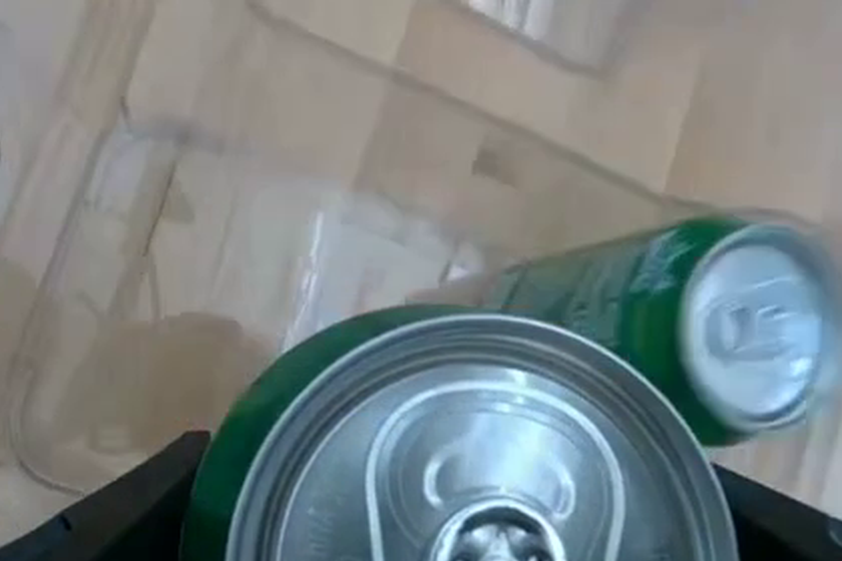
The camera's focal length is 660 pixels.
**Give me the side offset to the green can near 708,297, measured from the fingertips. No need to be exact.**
right 7 cm

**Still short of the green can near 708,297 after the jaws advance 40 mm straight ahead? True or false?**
true

